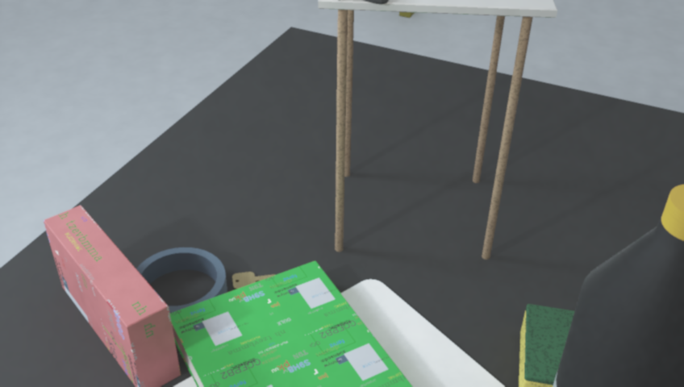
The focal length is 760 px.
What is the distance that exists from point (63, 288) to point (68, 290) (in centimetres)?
2.4

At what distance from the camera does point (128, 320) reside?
24.37 inches

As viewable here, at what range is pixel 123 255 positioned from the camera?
680 mm

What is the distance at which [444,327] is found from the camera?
0.738 meters

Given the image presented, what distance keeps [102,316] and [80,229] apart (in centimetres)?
9.0

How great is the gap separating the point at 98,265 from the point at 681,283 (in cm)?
47.8

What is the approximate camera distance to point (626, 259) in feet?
1.377

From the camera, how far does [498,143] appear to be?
99.5 cm

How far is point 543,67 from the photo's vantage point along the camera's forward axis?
100.13 inches

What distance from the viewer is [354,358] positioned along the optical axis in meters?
0.667

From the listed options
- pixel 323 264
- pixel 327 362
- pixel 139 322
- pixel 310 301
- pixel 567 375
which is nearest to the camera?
pixel 567 375

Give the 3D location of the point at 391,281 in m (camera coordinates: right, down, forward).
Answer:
(0.051, 0.091, 0.787)

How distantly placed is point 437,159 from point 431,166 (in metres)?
0.019

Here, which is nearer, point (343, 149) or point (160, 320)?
point (160, 320)

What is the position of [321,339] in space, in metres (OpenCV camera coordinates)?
(-0.019, 0.131, 0.685)

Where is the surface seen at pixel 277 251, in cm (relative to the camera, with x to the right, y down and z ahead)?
(-6.9, 6.2, 82.2)

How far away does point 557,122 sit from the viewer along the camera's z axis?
103.8cm

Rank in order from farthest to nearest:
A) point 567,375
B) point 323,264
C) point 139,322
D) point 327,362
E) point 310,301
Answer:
point 323,264, point 310,301, point 327,362, point 139,322, point 567,375

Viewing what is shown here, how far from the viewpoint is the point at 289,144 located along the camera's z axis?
3.236 ft

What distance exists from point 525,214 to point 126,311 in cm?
47.0

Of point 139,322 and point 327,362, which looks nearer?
point 139,322

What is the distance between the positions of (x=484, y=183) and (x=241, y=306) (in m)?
0.361

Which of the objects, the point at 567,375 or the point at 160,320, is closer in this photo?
the point at 567,375
